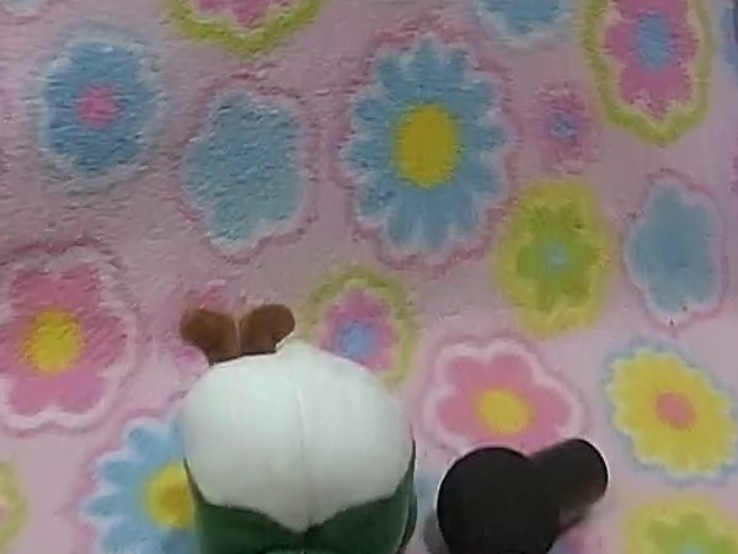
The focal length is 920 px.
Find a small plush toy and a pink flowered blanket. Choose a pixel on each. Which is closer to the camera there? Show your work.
Small plush toy: at (299, 490), depth ≈ 21.4 cm
Pink flowered blanket: at (116, 46), depth ≈ 31.0 cm
Comparison: 21.4 < 31.0
Answer: small plush toy
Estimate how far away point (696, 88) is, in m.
0.335
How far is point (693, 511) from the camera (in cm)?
27.3
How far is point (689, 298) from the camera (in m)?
0.347
